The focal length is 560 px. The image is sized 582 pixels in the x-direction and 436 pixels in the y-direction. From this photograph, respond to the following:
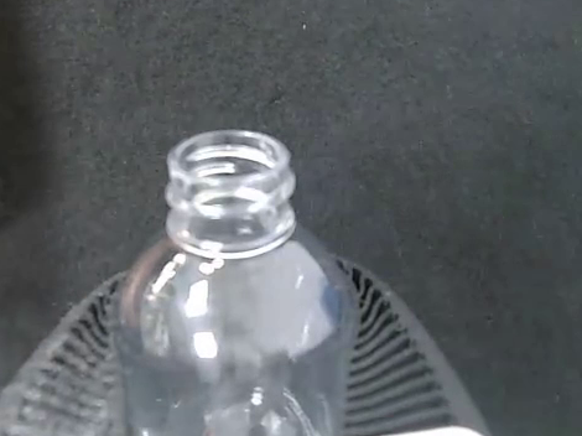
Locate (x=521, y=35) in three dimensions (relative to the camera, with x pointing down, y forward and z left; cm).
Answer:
(-7.7, 24.0, -9.7)

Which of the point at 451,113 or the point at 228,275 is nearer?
the point at 228,275

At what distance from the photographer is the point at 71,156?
0.208 metres

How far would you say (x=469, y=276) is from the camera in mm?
207

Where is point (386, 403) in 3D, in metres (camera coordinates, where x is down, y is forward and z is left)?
(0.030, 0.094, -0.016)

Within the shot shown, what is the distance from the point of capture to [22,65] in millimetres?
219

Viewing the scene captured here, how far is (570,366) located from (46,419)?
0.575ft

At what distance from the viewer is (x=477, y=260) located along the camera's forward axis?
0.209 metres

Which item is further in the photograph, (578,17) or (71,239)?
(578,17)

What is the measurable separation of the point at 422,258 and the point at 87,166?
129 millimetres

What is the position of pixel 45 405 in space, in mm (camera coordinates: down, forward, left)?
(31, 91, 40)

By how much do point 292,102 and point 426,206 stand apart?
6.6 centimetres

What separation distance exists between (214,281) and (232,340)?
0.012 metres

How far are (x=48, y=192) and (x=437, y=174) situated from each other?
0.146 metres

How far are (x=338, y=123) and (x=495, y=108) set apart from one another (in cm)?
6.4

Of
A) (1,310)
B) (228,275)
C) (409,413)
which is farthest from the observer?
(1,310)

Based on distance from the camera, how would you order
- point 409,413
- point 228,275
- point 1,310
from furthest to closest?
point 1,310, point 228,275, point 409,413

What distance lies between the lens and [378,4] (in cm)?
24.0

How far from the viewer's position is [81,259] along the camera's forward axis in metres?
0.197

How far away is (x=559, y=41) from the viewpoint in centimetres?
24.0

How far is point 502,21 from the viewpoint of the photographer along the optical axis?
9.50 inches

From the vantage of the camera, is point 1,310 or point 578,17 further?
point 578,17

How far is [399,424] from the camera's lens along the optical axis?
91 millimetres
